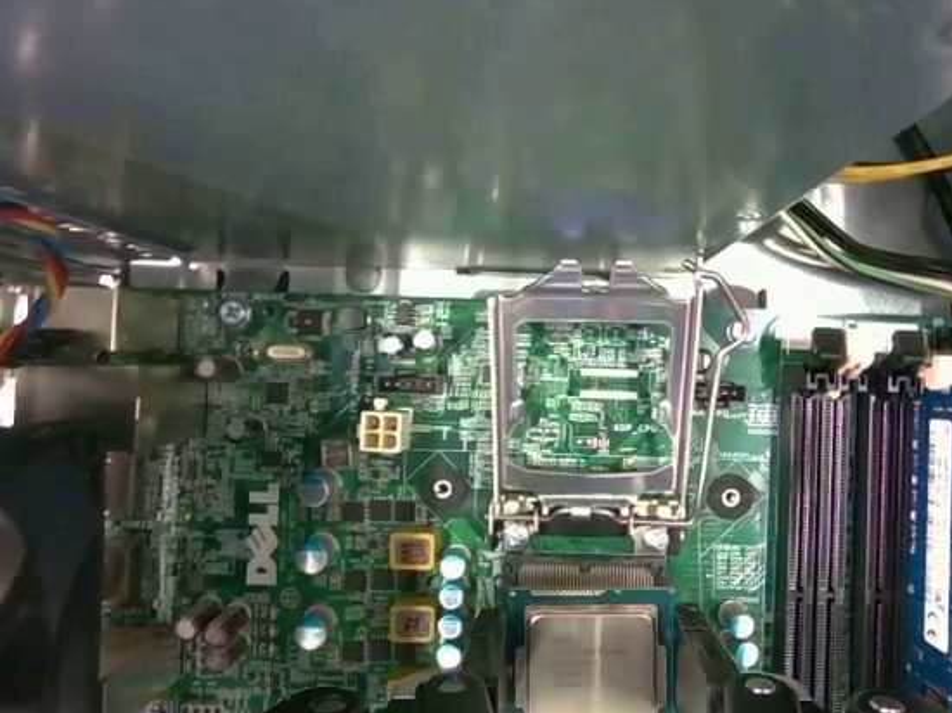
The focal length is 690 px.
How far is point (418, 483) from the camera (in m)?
0.179
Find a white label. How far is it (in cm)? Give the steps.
Position in the image: (940, 431)
Edges: (936, 649), (940, 419)
Size in the image = sqrt((940 - 936)**2 + (649 - 419)**2) = 230 px
Actual size ~ 5.4 cm
Distance = focal length * actual size / size in the image = 690 * 5.4 / 230 = 16.2 cm
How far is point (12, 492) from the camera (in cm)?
11.2
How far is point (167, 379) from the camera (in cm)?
16.0
